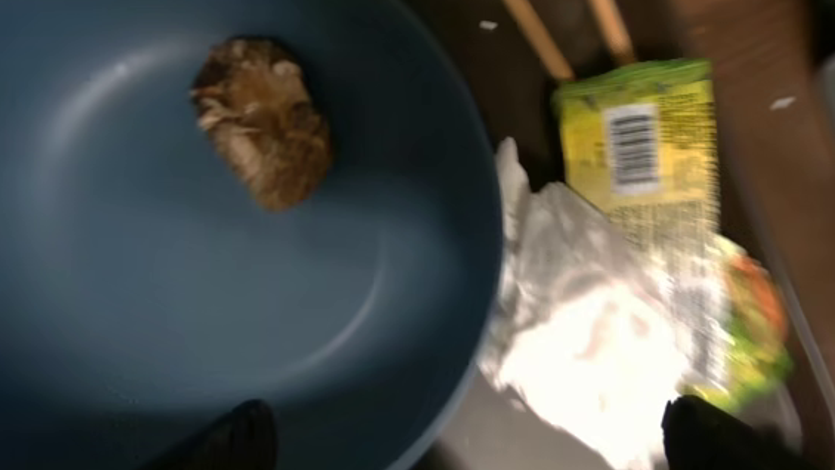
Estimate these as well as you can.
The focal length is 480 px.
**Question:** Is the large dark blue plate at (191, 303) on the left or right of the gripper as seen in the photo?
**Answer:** For the large dark blue plate at (191, 303), it's left.

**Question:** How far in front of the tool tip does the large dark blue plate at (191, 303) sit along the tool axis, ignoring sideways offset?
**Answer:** Around 3.7 inches forward.

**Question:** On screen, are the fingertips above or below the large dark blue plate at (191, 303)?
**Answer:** In the photo, the fingertips are below the large dark blue plate at (191, 303).

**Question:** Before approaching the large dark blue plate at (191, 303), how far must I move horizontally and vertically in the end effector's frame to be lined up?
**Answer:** The in-plane displacement from the gripper axis to the large dark blue plate at (191, 303) amounts to 4.5 inches left and 1.2 inches down.

